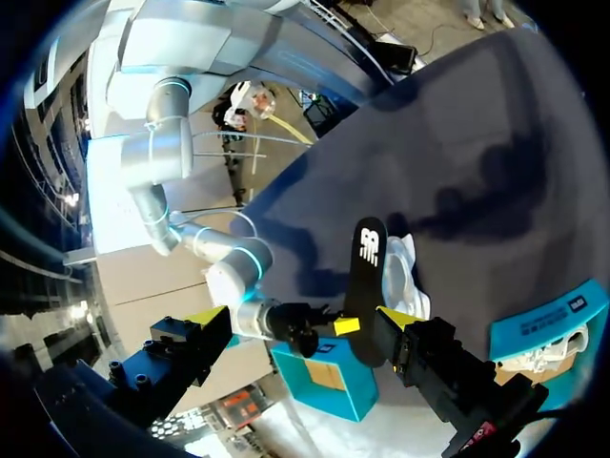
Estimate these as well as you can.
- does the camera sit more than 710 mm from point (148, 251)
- yes
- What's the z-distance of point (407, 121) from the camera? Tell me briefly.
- The depth is 387 mm.
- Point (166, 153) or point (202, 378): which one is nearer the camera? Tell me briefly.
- Point (202, 378).
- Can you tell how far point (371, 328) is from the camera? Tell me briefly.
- Maybe 287 mm.
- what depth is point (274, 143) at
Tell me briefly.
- Estimated at 1921 mm.
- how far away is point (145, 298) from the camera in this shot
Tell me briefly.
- It's 1500 mm away.
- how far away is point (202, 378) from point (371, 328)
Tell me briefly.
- Straight line: 285 mm.
